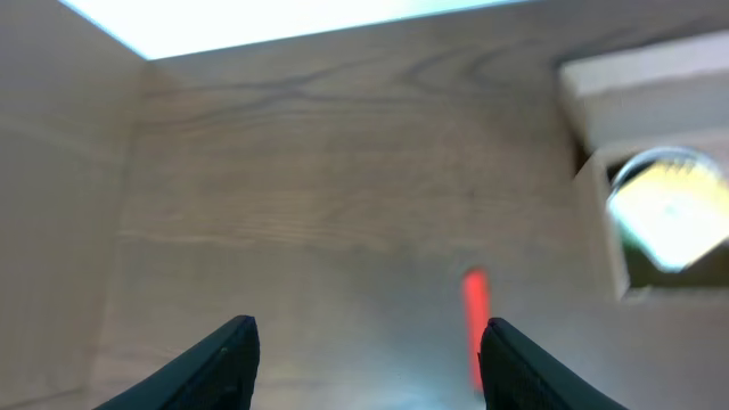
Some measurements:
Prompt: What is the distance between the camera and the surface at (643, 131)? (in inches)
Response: 16.9 in

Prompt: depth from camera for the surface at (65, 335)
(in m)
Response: 0.588 m

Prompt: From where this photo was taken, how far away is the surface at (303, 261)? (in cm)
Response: 53.4 cm

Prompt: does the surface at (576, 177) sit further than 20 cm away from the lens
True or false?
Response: true

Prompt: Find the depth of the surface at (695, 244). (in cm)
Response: 31.2 cm

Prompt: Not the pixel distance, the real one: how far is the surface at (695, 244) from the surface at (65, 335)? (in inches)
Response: 32.7 in

